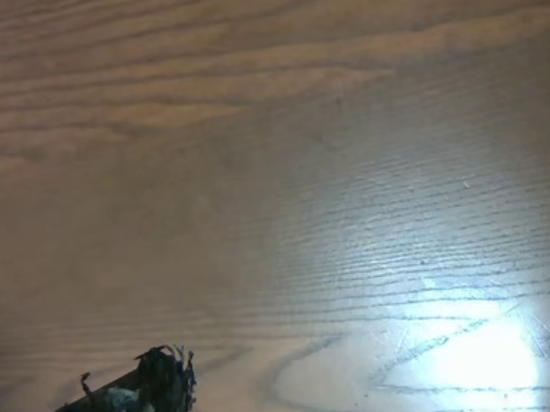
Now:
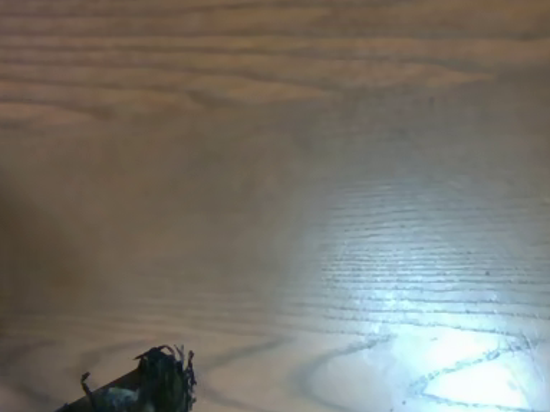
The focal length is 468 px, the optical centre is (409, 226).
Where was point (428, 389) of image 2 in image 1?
[387, 380]
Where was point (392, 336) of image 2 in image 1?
[344, 334]
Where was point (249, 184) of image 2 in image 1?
[183, 205]
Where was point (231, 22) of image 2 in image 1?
[137, 51]
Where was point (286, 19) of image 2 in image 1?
[187, 41]
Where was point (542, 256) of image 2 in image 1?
[471, 239]
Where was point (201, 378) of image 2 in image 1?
hidden
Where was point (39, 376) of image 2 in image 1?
out of view
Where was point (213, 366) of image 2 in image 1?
hidden
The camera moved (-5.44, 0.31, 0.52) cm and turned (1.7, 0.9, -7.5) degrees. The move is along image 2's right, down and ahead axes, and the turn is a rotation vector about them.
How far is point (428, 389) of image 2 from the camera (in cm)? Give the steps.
Same point in image 1: (387, 380)
Lens distortion: small
With the camera's turn undone = (387, 380) rotated by (-1.7, -0.9, 7.5) degrees = (358, 391)
Disparity in x = 358 − 428 = -70 px
Pixels from centre = 358 − 409 = -51 px
Depth = (focal length × move right − pixels from centre × move ahead) ÷ disparity = (468 × (-5.44) − (-51) × 0.52) ÷ (-70) = (-2545.92 − (-26.52)) ÷ (-70) = -2519.4 ÷ (-70) = 36.0 cm
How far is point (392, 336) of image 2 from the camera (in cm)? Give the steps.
Same point in image 1: (344, 334)
Lens distortion: small
With the camera's turn undone = (344, 334) rotated by (-1.7, -0.9, 7.5) degrees = (321, 339)
Disparity in x = 321 − 392 = -71 px
Pixels from centre = 321 − 409 = -88 px
Depth = (focal length × move right − pixels from centre × move ahead) ÷ disparity = (468 × (-5.44) − (-88) × 0.52) ÷ (-71) = (-2545.92 − (-45.76)) ÷ (-71) = -2500.16 ÷ (-71) = 35.2 cm
